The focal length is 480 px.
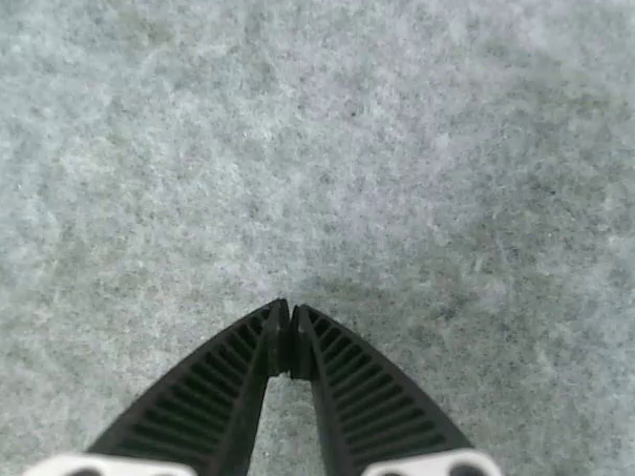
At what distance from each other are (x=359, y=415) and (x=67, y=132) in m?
0.113

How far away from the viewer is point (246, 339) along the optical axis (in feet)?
0.369

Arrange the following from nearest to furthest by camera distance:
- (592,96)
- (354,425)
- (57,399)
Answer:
(354,425) → (57,399) → (592,96)

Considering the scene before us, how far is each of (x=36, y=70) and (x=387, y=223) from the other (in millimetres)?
112

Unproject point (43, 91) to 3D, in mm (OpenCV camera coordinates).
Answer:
(-79, -42, 137)

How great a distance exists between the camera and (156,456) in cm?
7.8

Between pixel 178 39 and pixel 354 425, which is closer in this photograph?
pixel 354 425

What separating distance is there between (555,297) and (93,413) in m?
0.137

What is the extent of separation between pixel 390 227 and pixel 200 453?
8.4 cm

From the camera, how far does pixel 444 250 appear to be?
0.469ft

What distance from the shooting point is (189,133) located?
14.0 centimetres

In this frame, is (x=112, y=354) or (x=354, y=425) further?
(x=112, y=354)

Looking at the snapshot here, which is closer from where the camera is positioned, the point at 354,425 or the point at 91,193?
the point at 354,425

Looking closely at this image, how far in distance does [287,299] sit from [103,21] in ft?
0.323

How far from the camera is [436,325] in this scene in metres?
0.141

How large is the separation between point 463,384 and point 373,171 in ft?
0.222

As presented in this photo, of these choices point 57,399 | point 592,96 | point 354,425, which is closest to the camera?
point 354,425

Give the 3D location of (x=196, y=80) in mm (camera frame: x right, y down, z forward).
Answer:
(-36, -47, 141)

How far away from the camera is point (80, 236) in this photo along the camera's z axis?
0.135m

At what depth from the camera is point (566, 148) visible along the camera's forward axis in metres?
0.149

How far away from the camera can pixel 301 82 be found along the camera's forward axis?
5.68 inches

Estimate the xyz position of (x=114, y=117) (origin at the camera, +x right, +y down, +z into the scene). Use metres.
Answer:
(-0.059, -0.035, 0.139)

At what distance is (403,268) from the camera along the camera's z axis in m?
0.141
